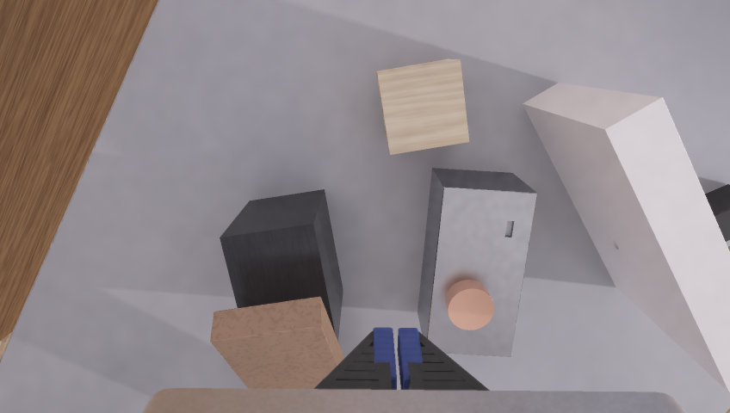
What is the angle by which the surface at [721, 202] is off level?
About 90°.
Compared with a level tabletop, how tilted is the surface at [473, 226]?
About 0°.
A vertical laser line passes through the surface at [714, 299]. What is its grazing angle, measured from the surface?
About 90°.
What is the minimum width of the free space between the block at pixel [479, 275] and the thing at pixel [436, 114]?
About 2.6cm.
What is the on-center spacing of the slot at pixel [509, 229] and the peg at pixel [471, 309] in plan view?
About 6.0cm.
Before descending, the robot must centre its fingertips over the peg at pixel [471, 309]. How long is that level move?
About 10.2cm.
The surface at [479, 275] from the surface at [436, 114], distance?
About 11.8cm.
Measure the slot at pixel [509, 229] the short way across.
About 0.5cm.
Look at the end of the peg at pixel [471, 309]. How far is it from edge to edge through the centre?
About 3.2cm.
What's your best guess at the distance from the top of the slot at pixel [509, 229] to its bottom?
About 0.4cm.
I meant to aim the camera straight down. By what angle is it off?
About 17°.
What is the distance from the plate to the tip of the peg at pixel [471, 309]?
About 1.5cm.
